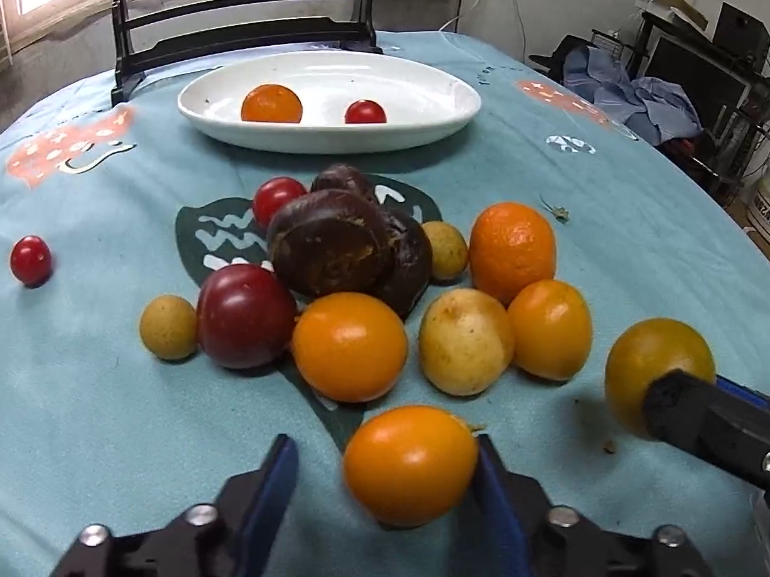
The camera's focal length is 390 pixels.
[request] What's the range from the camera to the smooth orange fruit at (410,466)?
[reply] 9.6 cm
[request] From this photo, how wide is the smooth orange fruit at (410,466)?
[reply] 3.8 cm
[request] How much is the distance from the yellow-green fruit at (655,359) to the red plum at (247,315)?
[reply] 12.6 cm
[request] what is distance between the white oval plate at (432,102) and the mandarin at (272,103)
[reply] 17.1 cm
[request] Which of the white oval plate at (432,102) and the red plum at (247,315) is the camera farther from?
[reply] the white oval plate
